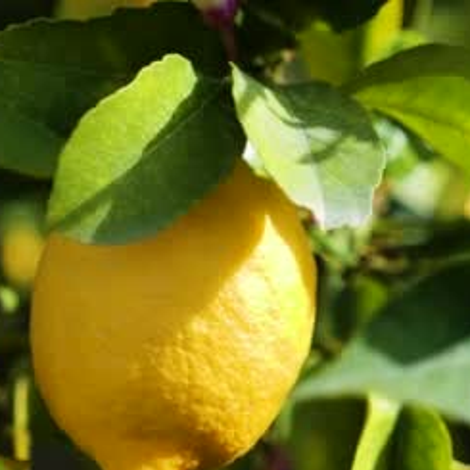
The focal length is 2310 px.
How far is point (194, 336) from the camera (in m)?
0.521
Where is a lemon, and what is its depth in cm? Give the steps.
Location: (177, 336)
Endpoints: (81, 447), (288, 202)
Span in the image = √((288 - 81)² + (447 - 202)²) = 321 px
Real span ≈ 7.3 cm
Distance from the camera = focal length · real span / span in the image = 2310 · 7.3 / 321 = 52.5 cm
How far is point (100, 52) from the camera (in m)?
0.552
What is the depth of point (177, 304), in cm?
52.1
